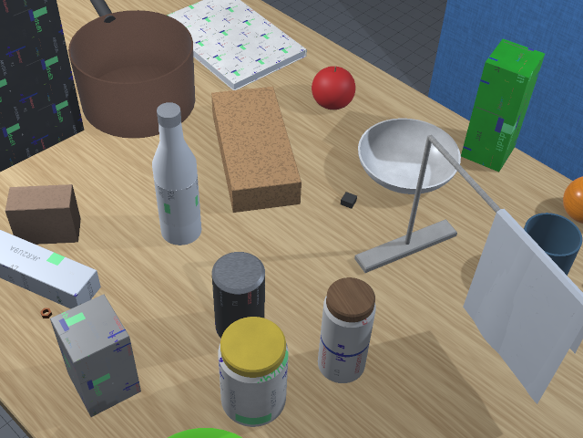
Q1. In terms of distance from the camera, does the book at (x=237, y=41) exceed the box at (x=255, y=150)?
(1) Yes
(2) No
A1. (1) Yes

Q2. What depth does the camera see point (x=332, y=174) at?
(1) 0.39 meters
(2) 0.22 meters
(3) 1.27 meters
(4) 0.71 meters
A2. (3) 1.27 meters

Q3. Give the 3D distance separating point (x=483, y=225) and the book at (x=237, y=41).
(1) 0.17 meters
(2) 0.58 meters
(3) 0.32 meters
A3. (2) 0.58 meters

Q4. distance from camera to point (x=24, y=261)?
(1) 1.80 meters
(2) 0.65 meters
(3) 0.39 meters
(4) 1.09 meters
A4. (4) 1.09 meters

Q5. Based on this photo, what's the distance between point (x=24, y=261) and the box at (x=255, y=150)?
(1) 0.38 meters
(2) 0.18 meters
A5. (1) 0.38 meters

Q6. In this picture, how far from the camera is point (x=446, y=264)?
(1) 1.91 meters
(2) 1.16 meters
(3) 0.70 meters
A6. (2) 1.16 meters

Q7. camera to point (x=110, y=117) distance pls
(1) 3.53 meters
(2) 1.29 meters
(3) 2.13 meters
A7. (2) 1.29 meters

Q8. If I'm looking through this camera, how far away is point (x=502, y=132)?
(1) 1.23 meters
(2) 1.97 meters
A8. (1) 1.23 meters

